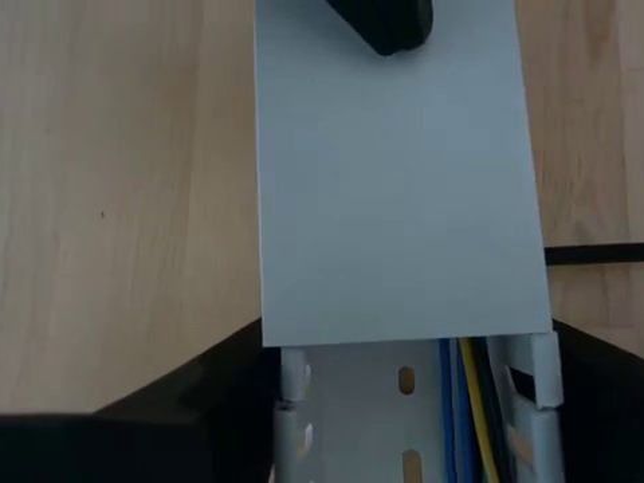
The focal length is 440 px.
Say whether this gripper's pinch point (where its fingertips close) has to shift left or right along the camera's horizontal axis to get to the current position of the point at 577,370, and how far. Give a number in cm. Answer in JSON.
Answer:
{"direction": "right", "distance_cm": 2.4}

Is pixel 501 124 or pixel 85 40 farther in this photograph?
pixel 85 40

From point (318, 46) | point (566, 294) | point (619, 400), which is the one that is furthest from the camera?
point (566, 294)

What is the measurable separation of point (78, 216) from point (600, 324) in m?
0.16

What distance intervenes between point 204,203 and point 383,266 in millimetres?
84

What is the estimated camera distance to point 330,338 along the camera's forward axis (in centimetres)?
7.6

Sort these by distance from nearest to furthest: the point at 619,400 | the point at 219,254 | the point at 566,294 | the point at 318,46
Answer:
the point at 619,400
the point at 318,46
the point at 566,294
the point at 219,254

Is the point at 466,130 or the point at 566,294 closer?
the point at 466,130

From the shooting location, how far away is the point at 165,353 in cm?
13.8

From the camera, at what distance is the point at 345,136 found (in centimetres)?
8.1

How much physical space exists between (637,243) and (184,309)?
13.7cm

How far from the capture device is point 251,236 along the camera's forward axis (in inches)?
5.51

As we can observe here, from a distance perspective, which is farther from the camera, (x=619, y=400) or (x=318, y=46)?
(x=318, y=46)

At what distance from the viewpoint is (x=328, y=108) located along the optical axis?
0.270ft

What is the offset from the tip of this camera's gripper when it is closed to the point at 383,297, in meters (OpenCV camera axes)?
(-0.010, -0.010, -0.031)

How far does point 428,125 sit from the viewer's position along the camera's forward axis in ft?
0.26

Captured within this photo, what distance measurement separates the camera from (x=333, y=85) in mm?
83

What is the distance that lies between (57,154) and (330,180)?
0.382ft

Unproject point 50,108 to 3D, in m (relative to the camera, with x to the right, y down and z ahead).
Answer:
(-0.092, -0.045, 0.156)

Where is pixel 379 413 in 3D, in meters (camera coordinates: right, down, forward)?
(0.016, 0.049, 0.122)

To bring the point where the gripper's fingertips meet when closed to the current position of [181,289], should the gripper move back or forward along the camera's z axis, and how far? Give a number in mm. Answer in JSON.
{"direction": "forward", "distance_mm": 33}

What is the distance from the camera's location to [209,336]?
0.14m

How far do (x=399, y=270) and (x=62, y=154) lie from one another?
129 millimetres

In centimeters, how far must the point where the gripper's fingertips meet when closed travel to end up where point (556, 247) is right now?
5.2

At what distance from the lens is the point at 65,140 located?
0.15 meters

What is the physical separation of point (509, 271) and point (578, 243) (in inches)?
2.39

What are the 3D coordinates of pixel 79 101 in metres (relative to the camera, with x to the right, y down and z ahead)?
(-0.081, -0.047, 0.155)
